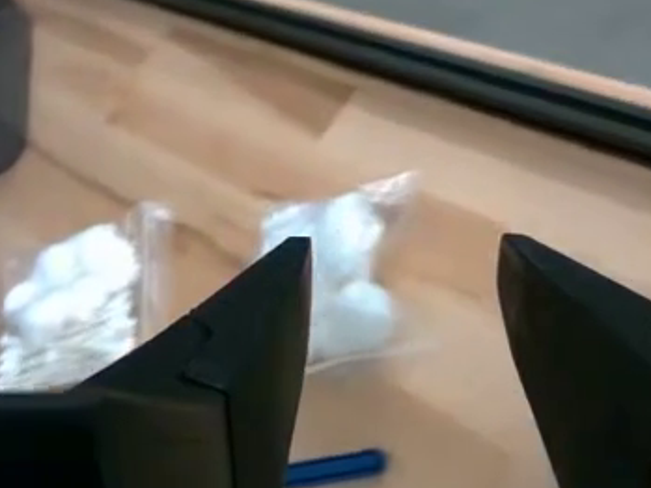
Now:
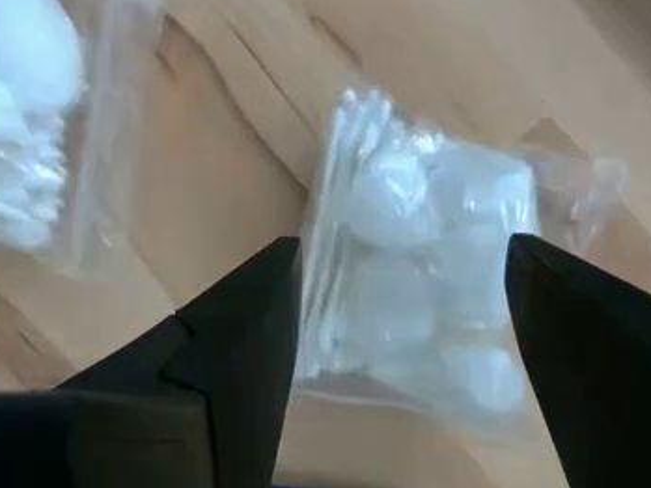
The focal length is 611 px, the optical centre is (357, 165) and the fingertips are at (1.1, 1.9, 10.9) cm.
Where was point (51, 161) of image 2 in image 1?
[125, 312]
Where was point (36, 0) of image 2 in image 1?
[106, 237]
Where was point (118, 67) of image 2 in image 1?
[154, 256]
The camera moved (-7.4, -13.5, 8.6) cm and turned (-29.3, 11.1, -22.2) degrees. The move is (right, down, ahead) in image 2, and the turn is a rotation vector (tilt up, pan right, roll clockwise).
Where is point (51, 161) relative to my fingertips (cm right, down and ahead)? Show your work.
Match in image 1: (125, 312)
Lens distortion: small
Without the rotation = (125, 312) rotated by (29.3, -11.1, 22.2) degrees = (-19, -145)
Parallax in y = -145 − 161 = -306 px
Pixels from centre = -145 − 165 = -310 px
Depth = (focal length × move down − pixels from centre × move ahead) / parallax = (611 × (-13.5) − (-310) × 8.6) / (-306) = (-8248.5 − (-2666)) / (-306) = -5582.5 / (-306) = 18.2 cm
Right of the camera = (x − centre x) × depth / focal length = (51 − 357) × 18.2 / 611 = -9.1 cm
Down from the camera = (y − centre y) × depth / focal length = (161 − 165) × 18.2 / 611 = -0.1 cm
From the fingertips = (right, down, depth) − fingertips = (-9.1, -0.1, 18.2) − (1.1, 1.9, 10.9) = (-10.2, -2.0, 7.3) cm
Between the fingers? no
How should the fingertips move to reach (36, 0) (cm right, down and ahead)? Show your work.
Match in image 1: (106, 237)
Lens distortion: small
Without the rotation = (106, 237) rotated by (29.3, -11.1, 22.2) degrees = (-32, -253)
Parallax in y = -253 − 0 = -253 px
Pixels from centre = -253 − 165 = -418 px
Depth = (focal length × move down − pixels from centre × move ahead) / parallax = (611 × (-13.5) − (-418) × 8.6) / (-253) = (-8248.5 − (-3594.8)) / (-253) = -4653.7 / (-253) = 18.4 cm
Right of the camera = (x − centre x) × depth / focal length = (36 − 357) × 18.4 / 611 = -9.7 cm
Down from the camera = (y − centre y) × depth / focal length = (0 − 165) × 18.4 / 611 = -5.0 cm
From the fingertips = (right, down, depth) − fingertips = (-9.7, -5.0, 18.4) − (1.1, 1.9, 10.9) = (-10.8, -6.9, 7.5) cm
Between the fingers? no
